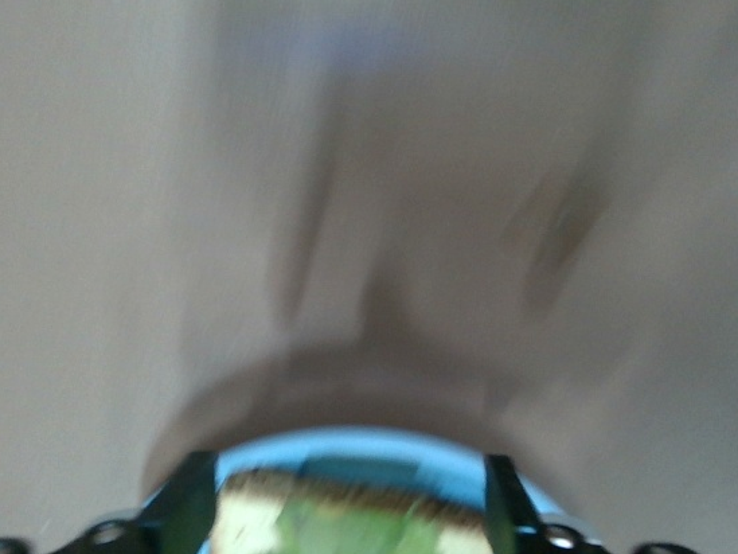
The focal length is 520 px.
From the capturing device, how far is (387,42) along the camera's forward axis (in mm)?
140

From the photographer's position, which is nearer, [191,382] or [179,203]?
[179,203]

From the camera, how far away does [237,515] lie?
0.18 meters

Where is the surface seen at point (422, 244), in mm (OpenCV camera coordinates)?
(17, -10, 163)

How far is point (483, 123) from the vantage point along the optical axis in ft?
0.48

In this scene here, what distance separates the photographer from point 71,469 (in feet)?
0.68

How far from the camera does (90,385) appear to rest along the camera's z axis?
0.621ft

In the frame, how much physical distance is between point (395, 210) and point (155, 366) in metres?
0.10

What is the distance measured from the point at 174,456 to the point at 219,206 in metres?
0.10

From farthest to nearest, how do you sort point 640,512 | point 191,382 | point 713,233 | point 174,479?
point 640,512 → point 191,382 → point 713,233 → point 174,479

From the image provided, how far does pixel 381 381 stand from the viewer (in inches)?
7.32

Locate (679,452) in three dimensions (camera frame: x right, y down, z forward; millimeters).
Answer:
(122, 69, 197)

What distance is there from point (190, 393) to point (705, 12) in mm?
198

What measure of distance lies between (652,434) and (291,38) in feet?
0.61

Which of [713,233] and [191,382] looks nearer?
[713,233]

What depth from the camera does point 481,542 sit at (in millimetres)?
180

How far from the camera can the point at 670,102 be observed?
0.14m

